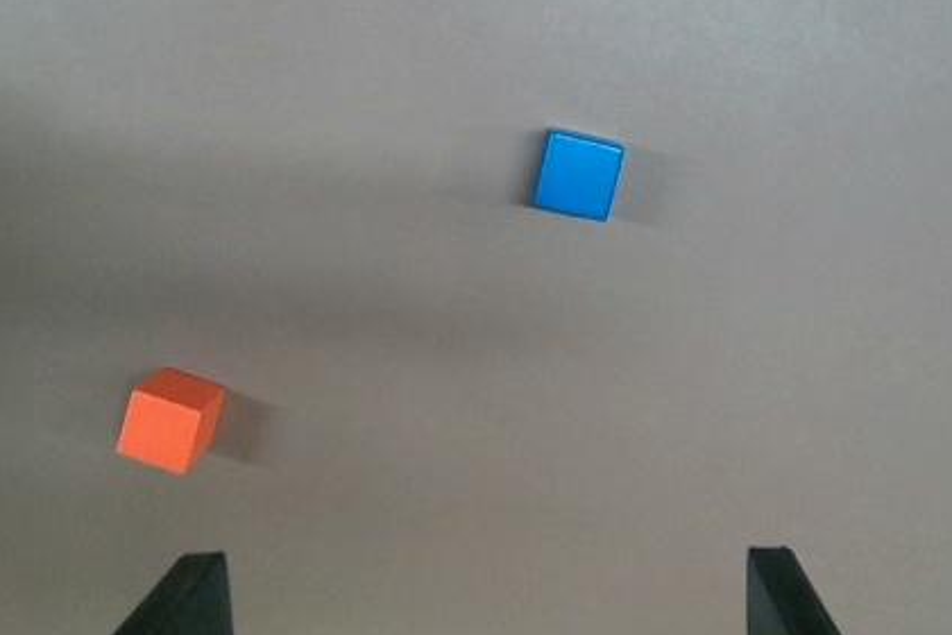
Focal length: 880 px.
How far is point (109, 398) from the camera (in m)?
0.654
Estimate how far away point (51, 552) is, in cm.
68.2
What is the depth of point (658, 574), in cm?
67.2
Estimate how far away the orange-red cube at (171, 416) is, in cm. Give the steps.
Real span: about 6.5 cm
Endpoints: (155, 466), (185, 375)
Span in the image = sqrt((185 - 155)^2 + (466 - 375)^2) = 96 px
Depth = focal length * real span / span in the image = 880 * 6.5 / 96 = 59.6 cm
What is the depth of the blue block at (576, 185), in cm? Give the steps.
Real span: about 5.0 cm
Endpoints: (571, 213), (587, 137)
Span in the image = sqrt((587 - 571)^2 + (213 - 137)^2) = 78 px
Depth = focal length * real span / span in the image = 880 * 5.0 / 78 = 56.4 cm
